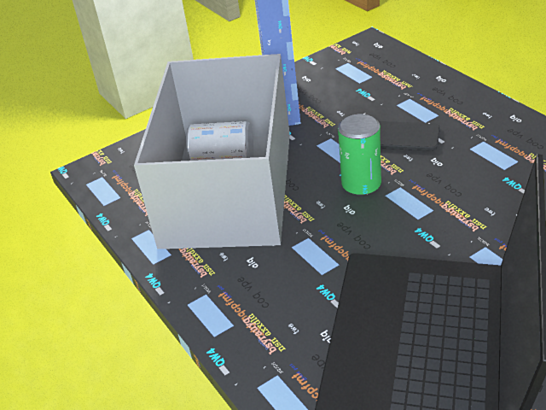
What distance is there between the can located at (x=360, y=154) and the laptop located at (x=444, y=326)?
0.32 m
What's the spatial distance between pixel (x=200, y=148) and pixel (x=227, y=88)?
0.12 m
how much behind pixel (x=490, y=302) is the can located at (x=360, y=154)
0.16 m
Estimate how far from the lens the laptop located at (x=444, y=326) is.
1.06 m
